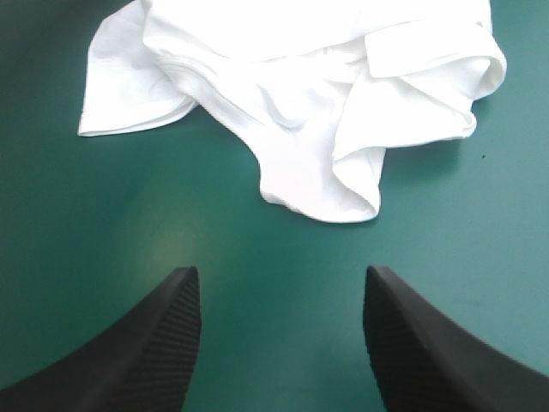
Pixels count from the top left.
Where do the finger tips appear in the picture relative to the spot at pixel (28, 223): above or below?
Below
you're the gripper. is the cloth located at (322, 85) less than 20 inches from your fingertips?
Yes
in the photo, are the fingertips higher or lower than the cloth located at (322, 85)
Lower
